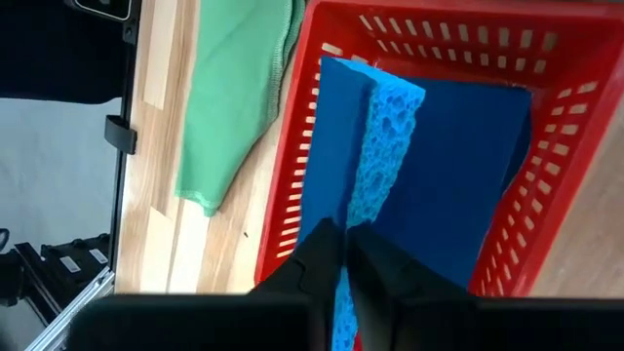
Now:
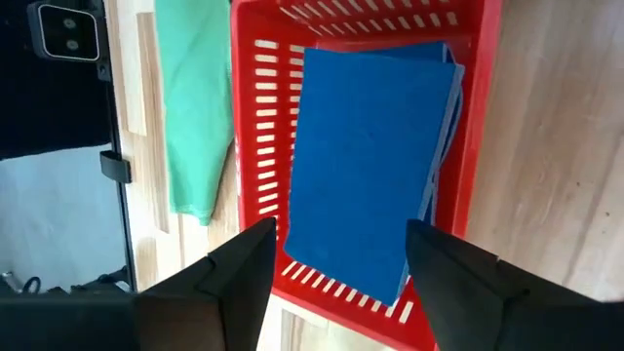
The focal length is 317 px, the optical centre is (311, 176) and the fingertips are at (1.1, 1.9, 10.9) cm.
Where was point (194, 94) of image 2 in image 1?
[228, 79]
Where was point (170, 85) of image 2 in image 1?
[202, 64]
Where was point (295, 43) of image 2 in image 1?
[358, 54]
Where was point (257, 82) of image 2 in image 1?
[314, 86]
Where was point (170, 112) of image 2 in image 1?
[195, 92]
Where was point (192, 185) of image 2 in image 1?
[204, 172]
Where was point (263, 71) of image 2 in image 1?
[321, 77]
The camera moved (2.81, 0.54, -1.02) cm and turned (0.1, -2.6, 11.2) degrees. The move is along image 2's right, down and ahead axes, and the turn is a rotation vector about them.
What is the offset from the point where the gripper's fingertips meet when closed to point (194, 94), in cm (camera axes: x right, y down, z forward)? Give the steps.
In image 1: (228, 79)
Lens distortion: small
With the camera's turn undone = (228, 79) rotated by (-0.1, 2.6, -11.2) degrees = (226, 97)
Parallax in x = 226 - 194 = 32 px
Pixels from centre = 226 - 311 = -85 px
Depth = (focal length * move right - pixels from centre * move ahead) / parallax = (317 * 2.81 - (-85) * (-1.02)) / 32 = (890.77 - 86.7) / 32 = 804.07 / 32 = 25.1 cm
Right of the camera = (x - centre x) * depth / focal length = (194 - 311) * 25.1 / 317 = -9.3 cm
Down from the camera = (y - centre y) * depth / focal length = (94 - 176) * 25.1 / 317 = -6.5 cm
From the fingertips = (right, down, depth) - fingertips = (-9.3, -6.5, 25.1) - (1.1, 1.9, 10.9) = (-10.4, -8.4, 14.2) cm
Between the fingers? no
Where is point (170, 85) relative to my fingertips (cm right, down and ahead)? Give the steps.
In image 1: (202, 64)
Lens distortion: small
With the camera's turn undone = (202, 64) rotated by (-0.1, 2.6, -11.2) degrees = (199, 88)
Parallax in x = 199 - 170 = 29 px
Pixels from centre = 199 - 311 = -112 px
Depth = (focal length * move right - pixels from centre * move ahead) / parallax = (317 * 2.81 - (-112) * (-1.02)) / 29 = (890.77 - 114.24) / 29 = 776.53 / 29 = 26.8 cm
Right of the camera ≈ -12.1 cm
Down from the camera ≈ -7.8 cm
From the fingertips = (right, down, depth) - fingertips = (-12.1, -7.8, 26.8) - (1.1, 1.9, 10.9) = (-13.2, -9.7, 15.9) cm
Between the fingers? no
